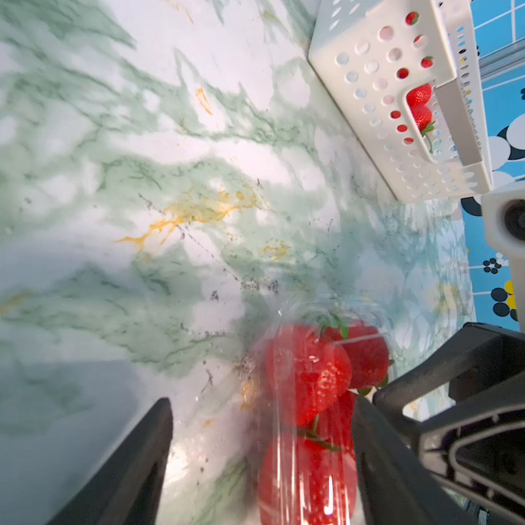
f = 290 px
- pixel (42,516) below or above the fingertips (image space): below
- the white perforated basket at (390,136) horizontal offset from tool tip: 11.5 cm right
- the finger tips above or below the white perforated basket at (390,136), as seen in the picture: below
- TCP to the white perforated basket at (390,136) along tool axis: 20.2 cm
